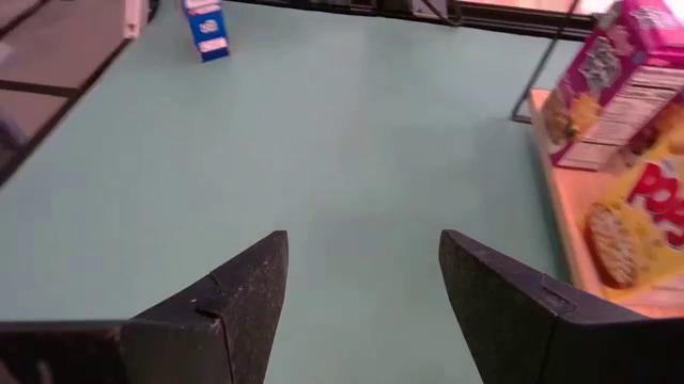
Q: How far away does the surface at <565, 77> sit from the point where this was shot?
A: Around 32.0 cm.
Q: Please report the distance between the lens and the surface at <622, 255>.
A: About 23.5 cm.
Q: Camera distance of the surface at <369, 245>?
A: That's 31.5 cm.
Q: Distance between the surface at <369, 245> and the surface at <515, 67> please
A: That's roughly 36.2 cm.
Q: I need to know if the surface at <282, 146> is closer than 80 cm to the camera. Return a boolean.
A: True
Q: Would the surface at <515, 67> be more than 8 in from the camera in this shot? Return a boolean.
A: True
